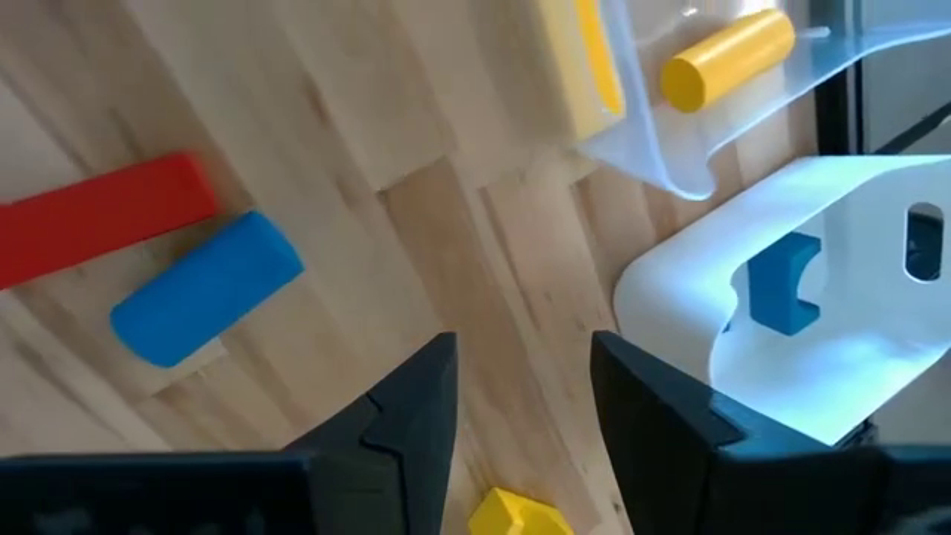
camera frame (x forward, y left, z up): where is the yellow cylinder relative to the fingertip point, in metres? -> (0.129, -0.124, 0.130)
